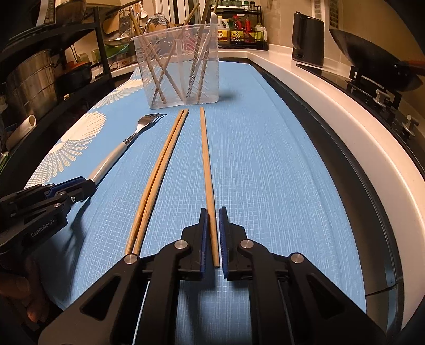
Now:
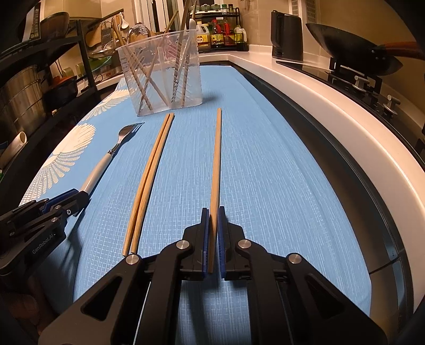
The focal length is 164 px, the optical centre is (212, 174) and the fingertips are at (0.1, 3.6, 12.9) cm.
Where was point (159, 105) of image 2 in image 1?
[173, 99]
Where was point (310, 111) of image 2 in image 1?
[327, 121]
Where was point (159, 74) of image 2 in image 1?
[175, 66]
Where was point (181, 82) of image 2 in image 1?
[197, 78]
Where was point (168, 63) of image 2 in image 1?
[185, 56]
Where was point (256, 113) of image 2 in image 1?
[273, 117]
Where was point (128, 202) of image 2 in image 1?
[134, 202]
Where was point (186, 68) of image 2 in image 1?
[204, 63]
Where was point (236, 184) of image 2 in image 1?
[248, 194]
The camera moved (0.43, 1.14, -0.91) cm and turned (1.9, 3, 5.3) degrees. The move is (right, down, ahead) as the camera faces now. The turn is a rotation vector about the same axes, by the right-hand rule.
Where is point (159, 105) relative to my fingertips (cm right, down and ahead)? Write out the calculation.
Same point in image 1: (173, 99)
Lens distortion: too large to triangulate
Depth: about 29.1 cm
Right of the camera: about -10.5 cm
Down from the camera: about -13.6 cm
Offset = (right, down, depth) - fingertips = (-10.5, -13.6, 29.1) - (0.1, 3.6, 12.9) = (-10.6, -17.2, 16.2) cm
Would the fingertips close on that exact spot? no
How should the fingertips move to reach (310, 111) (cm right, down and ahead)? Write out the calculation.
Same point in image 1: (327, 121)
Lens distortion: too large to triangulate
Depth: about 20.8 cm
Right of the camera: about 15.3 cm
Down from the camera: about -9.8 cm
Offset = (right, down, depth) - fingertips = (15.3, -9.8, 20.8) - (0.1, 3.6, 12.9) = (15.2, -13.4, 7.9) cm
Would the fingertips close on that exact spot? no
